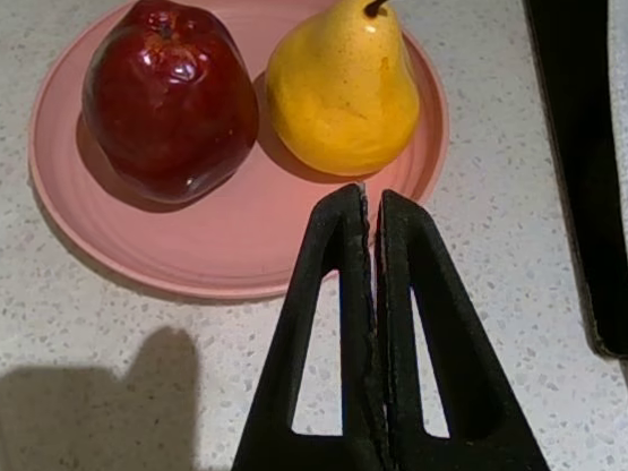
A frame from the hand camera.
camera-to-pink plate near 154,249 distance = 32.9 cm.
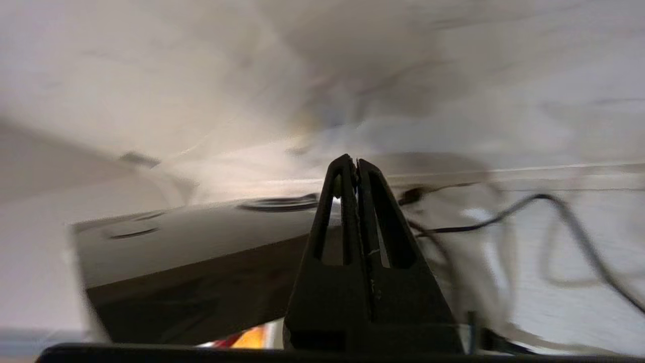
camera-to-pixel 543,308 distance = 37.6 cm.
